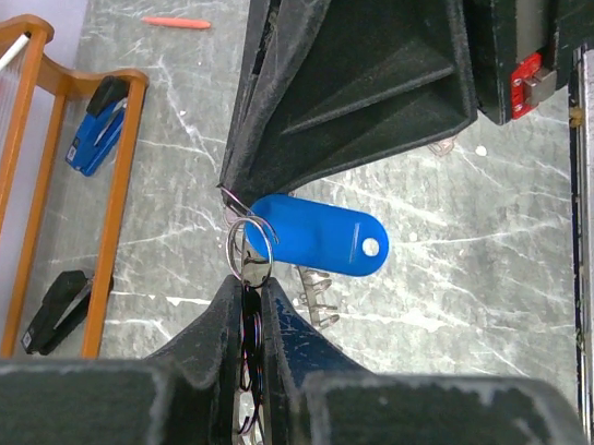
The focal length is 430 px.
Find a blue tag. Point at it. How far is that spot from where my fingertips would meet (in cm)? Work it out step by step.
Where the fingertips would meet: pixel (261, 286), depth: about 14.9 cm
Blue tag: pixel (322, 237), depth: about 13.6 cm
Forward = object depth - fingertip depth = 13.6 - 14.9 = -1.3 cm
Right of the fingertips: about 1.9 cm
Down from the fingertips: about -1.7 cm
Distance = sqrt(forward^2 + right^2 + down^2) = sqrt((-1.3)^2 + 1.9^2 + (-1.7)^2) = 2.9 cm
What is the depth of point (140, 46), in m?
0.677
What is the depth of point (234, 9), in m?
0.606
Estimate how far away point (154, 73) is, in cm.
64.8
